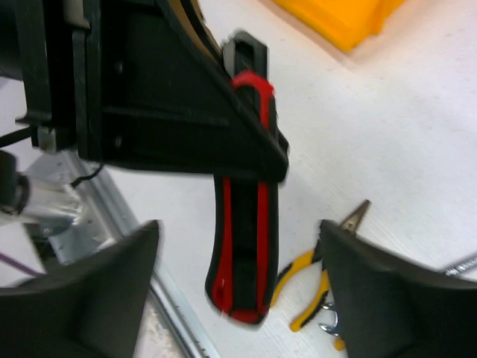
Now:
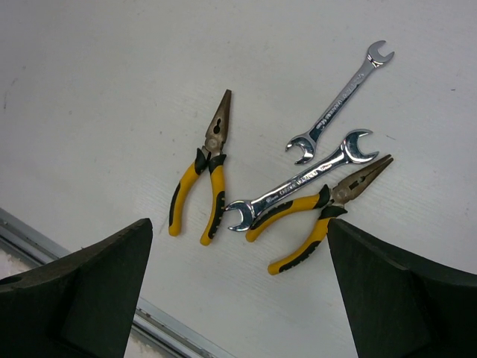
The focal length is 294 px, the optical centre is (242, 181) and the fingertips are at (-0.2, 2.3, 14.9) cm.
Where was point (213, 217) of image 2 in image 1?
[311, 311]
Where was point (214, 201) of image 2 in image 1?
[317, 296]
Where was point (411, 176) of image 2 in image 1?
out of view
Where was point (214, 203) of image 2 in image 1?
[316, 298]
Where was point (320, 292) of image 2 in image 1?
out of view
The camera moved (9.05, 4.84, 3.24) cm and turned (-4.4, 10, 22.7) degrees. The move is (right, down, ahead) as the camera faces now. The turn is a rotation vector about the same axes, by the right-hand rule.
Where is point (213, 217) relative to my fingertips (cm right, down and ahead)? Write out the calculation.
In image 1: (311, 311)
Lens distortion: small
With the camera's turn undone = (311, 311) rotated by (4.4, -10, -22.7) degrees = (296, 257)
Parallax in x = 296 - 213 = 83 px
Pixels from centre = 296 - 242 = 54 px
Depth = (focal length × move right - pixels from centre × move ahead) / parallax = (294 × 9.05 - 54 × 3.24) / 83 = (2660.7 - 174.96) / 83 = 2485.74 / 83 = 29.9 cm
Right of the camera = (x - centre x) × depth / focal length = (213 - 242) × 29.9 / 294 = -2.9 cm
Down from the camera = (y - centre y) × depth / focal length = (217 - 181) × 29.9 / 294 = 3.7 cm
Offset = (right, down, depth) - fingertips = (-2.9, 3.7, 29.9) - (-0.2, 2.3, 14.9) = (-2.7, 1.4, 15.0) cm
Would the fingertips close on that exact spot? no
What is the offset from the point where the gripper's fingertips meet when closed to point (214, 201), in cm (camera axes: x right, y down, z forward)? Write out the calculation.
In image 1: (317, 296)
Lens distortion: small
With the camera's turn undone = (317, 296) rotated by (4.4, -10, -22.7) degrees = (296, 242)
Parallax in x = 296 - 214 = 82 px
Pixels from centre = 296 - 242 = 54 px
Depth = (focal length × move right - pixels from centre × move ahead) / parallax = (294 × 9.05 - 54 × 3.24) / 82 = (2660.7 - 174.96) / 82 = 2485.74 / 82 = 30.3 cm
Right of the camera = (x - centre x) × depth / focal length = (214 - 242) × 30.3 / 294 = -2.9 cm
Down from the camera = (y - centre y) × depth / focal length = (201 - 181) × 30.3 / 294 = 2.1 cm
Offset = (right, down, depth) - fingertips = (-2.9, 2.1, 30.3) - (-0.2, 2.3, 14.9) = (-2.7, -0.2, 15.4) cm
Would the fingertips close on that exact spot? no
